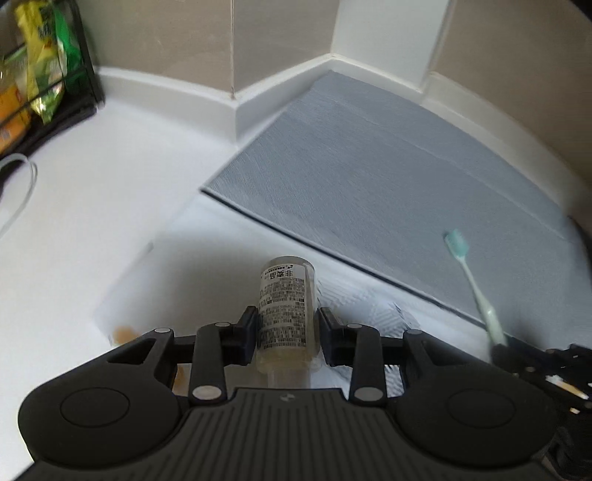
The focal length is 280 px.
The white counter at pixel x=93, y=192 closer than the small bottle at pixel x=287, y=303?
nope
Estimate the distance that separates the small bottle at pixel x=287, y=303 and the white counter at pixel x=93, y=192. [millimeters]
248mm
I want to know how far the point at x=311, y=10 is from the camera. [millimeters]
241mm
The point at x=318, y=49 is less than 130mm from camera, true?
nope
Identify the one closer to the camera: the point at x=111, y=215 or the point at x=196, y=118.
the point at x=111, y=215
Can you tell how far the point at x=420, y=220 is from the camera, in millimeters?
243mm
